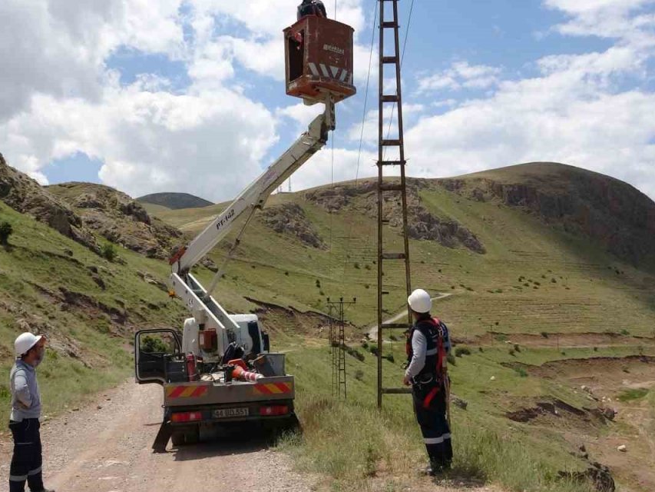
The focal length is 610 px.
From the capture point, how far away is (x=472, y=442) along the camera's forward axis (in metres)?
8.79

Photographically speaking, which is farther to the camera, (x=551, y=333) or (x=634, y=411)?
(x=551, y=333)

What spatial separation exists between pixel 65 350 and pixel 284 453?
51.6ft

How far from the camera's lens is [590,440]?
46.3m

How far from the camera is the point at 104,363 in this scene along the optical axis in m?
25.0

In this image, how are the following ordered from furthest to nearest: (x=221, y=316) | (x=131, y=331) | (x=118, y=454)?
1. (x=131, y=331)
2. (x=221, y=316)
3. (x=118, y=454)

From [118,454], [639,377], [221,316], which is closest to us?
[118,454]

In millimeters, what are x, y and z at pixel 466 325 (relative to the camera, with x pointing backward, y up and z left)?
(-74778, -9651, -16796)

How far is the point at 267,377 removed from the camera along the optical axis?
431 inches

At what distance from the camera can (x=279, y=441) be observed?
10.3 metres

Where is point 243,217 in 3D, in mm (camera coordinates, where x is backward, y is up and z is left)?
(-15142, 704, 2111)

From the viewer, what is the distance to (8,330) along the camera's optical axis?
19.7 meters

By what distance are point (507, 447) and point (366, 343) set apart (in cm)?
4741

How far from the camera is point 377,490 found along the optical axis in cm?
666

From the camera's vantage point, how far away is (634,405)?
204ft

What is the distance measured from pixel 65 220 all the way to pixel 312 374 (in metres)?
31.5

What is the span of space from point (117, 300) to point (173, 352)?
24492 mm

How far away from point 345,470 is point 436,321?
221 centimetres

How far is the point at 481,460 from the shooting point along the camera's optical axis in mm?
7421

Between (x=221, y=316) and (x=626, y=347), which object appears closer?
(x=221, y=316)

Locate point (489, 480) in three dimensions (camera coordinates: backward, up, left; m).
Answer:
(-6.99, -2.65, -1.83)

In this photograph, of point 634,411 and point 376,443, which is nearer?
point 376,443

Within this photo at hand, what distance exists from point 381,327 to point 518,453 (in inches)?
291
